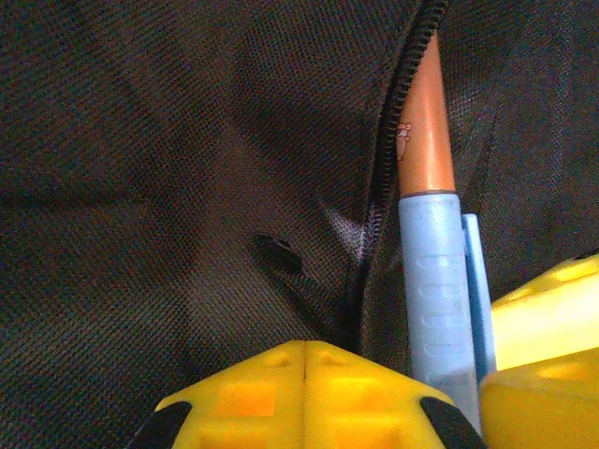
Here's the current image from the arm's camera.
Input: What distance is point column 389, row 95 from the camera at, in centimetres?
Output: 9.7 cm.
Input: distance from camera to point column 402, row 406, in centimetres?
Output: 6.1 cm.
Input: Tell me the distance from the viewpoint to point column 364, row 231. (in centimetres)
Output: 10.7 cm.
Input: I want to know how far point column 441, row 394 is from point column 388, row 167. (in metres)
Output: 0.059 m.
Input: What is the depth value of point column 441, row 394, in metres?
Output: 0.066 m.
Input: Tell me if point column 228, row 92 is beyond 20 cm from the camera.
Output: No.
